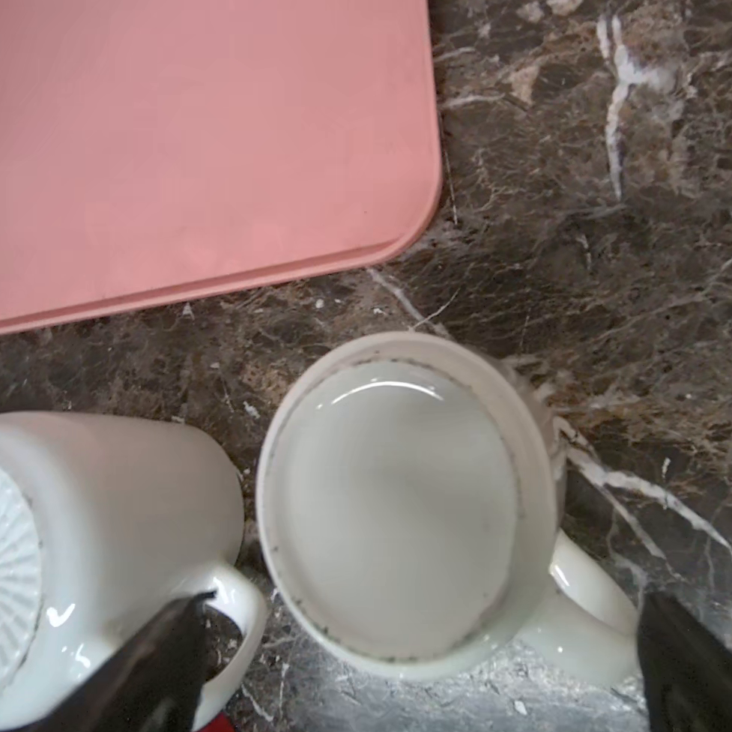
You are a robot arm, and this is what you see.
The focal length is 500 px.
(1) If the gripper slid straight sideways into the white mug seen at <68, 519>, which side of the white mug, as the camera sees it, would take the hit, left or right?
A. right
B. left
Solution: A. right
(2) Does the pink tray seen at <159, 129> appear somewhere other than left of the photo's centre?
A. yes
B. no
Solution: B. no
